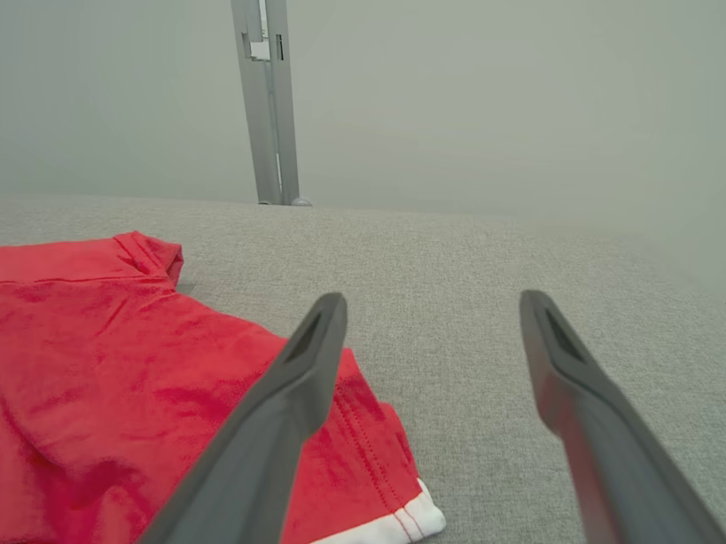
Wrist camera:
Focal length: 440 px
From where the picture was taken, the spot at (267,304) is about 314 millimeters away.
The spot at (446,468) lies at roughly 213 millimeters from the camera.
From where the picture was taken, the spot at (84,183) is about 819 millimeters away.
